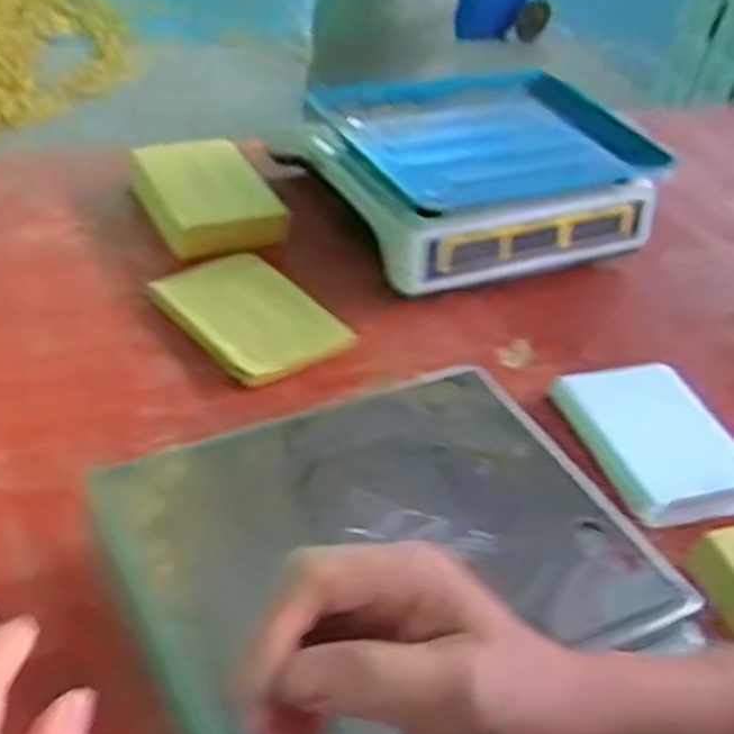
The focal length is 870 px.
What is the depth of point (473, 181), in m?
0.917
